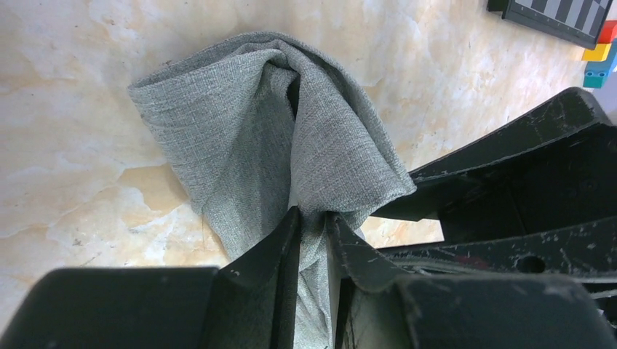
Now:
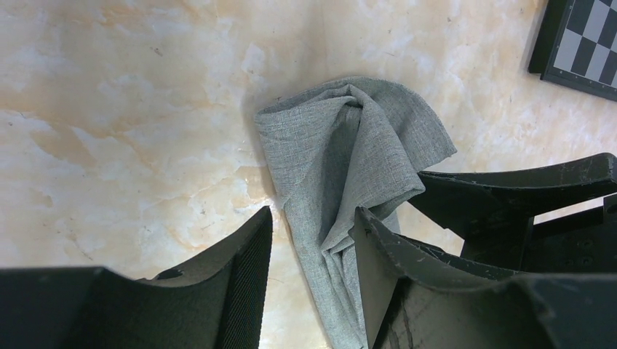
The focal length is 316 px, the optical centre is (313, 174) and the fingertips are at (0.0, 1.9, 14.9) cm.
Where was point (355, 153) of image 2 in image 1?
[298, 146]
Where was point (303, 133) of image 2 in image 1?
[205, 112]
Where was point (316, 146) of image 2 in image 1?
[229, 128]
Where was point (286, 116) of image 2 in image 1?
[171, 89]
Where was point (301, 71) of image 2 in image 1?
[197, 18]
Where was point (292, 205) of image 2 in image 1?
[212, 211]
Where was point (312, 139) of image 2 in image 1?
[221, 119]
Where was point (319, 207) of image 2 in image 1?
[252, 206]
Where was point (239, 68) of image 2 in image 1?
[85, 17]
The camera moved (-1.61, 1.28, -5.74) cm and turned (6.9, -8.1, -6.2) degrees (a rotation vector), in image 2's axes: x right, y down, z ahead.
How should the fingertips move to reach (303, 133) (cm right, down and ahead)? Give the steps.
Same point in image 1: (205, 112)
Lens distortion: small
With the camera's turn undone = (205, 112) rotated by (-6.9, 8.1, 6.2) degrees = (259, 144)
Shift in x = 259 - 303 = -44 px
Pixels from centre = 259 - 313 = -54 px
Depth = (focal length * move right - pixels from centre * move ahead) / shift = (316 * (-1.61) - (-54) * (-5.74)) / (-44) = (-508.76 - 309.96) / (-44) = -818.72 / (-44) = 18.6 cm
Right of the camera = (x - centre x) * depth / focal length = (303 - 313) * 18.6 / 316 = -0.6 cm
Down from the camera = (y - centre y) * depth / focal length = (133 - 174) * 18.6 / 316 = -2.4 cm
Offset = (right, down, depth) - fingertips = (-0.6, -2.4, 18.6) - (0.0, 1.9, 14.9) = (-0.6, -4.3, 3.7) cm
Would the fingertips close on that exact spot? no
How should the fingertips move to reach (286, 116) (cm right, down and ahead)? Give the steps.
Same point in image 1: (171, 89)
Lens distortion: small
With the camera's turn undone = (171, 89) rotated by (-6.9, 8.1, 6.2) degrees = (232, 120)
Shift in x = 232 - 286 = -54 px
Pixels from centre = 232 - 313 = -81 px
Depth = (focal length * move right - pixels from centre * move ahead) / shift = (316 * (-1.61) - (-81) * (-5.74)) / (-54) = (-508.76 - 464.94) / (-54) = -973.7 / (-54) = 18.0 cm
Right of the camera = (x - centre x) * depth / focal length = (286 - 313) * 18.0 / 316 = -1.5 cm
Down from the camera = (y - centre y) * depth / focal length = (116 - 174) * 18.0 / 316 = -3.3 cm
Offset = (right, down, depth) - fingertips = (-1.5, -3.3, 18.0) - (0.0, 1.9, 14.9) = (-1.5, -5.2, 3.1) cm
Would the fingertips close on that exact spot? no
